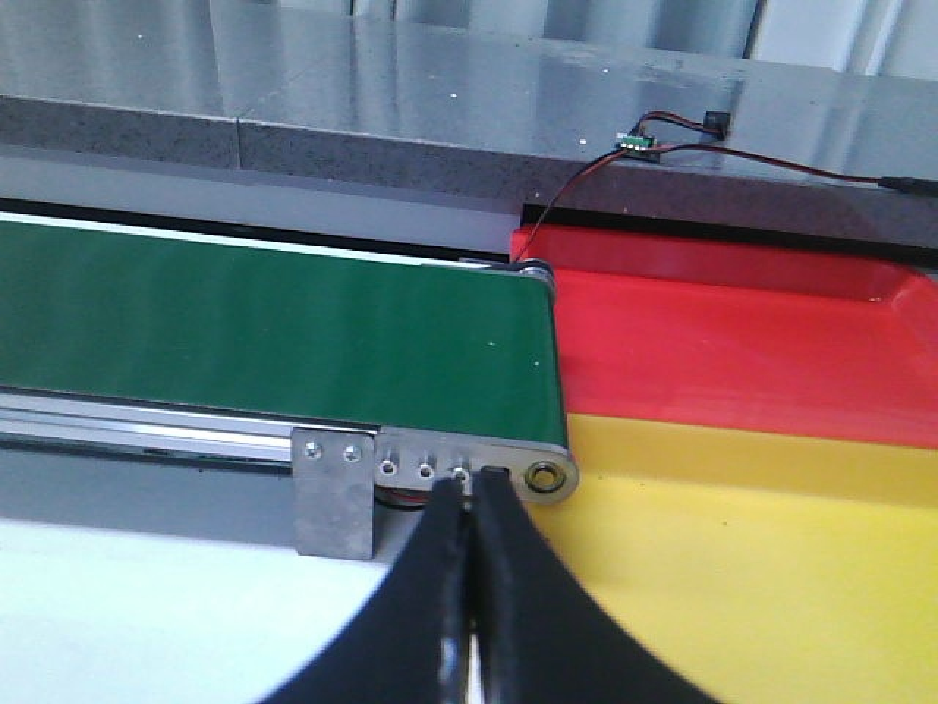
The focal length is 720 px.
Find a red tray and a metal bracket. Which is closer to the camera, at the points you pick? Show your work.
Red tray: pixel (682, 330), depth: about 51.9 cm
Metal bracket: pixel (333, 461), depth: about 29.2 cm
Comparison: 29.2 < 51.9
Answer: metal bracket
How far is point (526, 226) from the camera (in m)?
0.578
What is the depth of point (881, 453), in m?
0.370
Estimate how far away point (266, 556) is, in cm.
31.7
